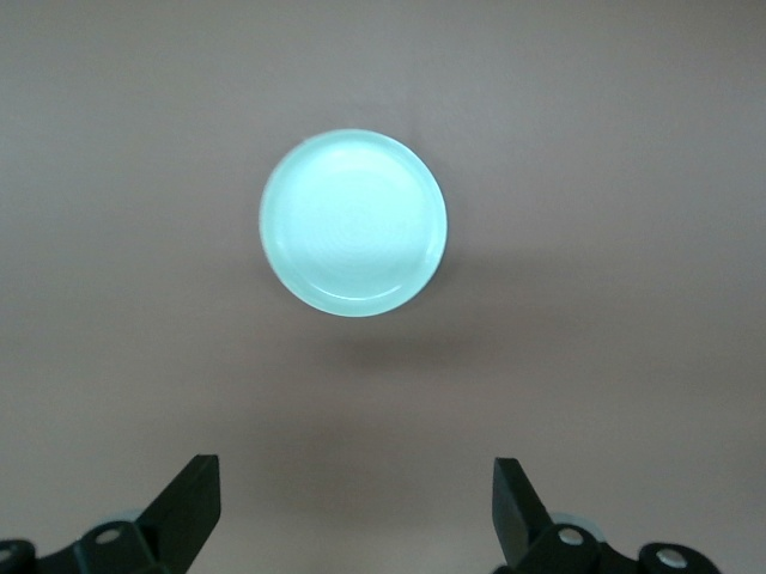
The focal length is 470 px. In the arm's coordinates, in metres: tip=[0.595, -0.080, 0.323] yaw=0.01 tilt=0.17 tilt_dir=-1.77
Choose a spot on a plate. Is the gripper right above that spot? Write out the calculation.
Plate: pixel (354, 212)
Going straight down, the gripper lands at: (387, 271)
Offset right in the image ≈ -0.032 m
Offset up in the image ≈ 0.060 m
Image right, in the arm's axes = (cos(yaw), sin(yaw)) = (cos(0.01), sin(0.01)) = (1.000, 0.010)
Image up, in the arm's axes = (-sin(yaw), cos(yaw)) = (-0.010, 1.000)
Move = offset right · image right + offset up · image up = -0.032 · (1.000, 0.010) + 0.060 · (-0.010, 1.000) = (-0.033, 0.060) m
Target = tip + move = (0.595, -0.080) + (-0.033, 0.060) = (0.562, -0.020) m
Length of the move = √((-0.033)² + 0.060²) = 0.068 m
Lined up (within 0.02 m)? 0.068 ≥ 0.02, so no
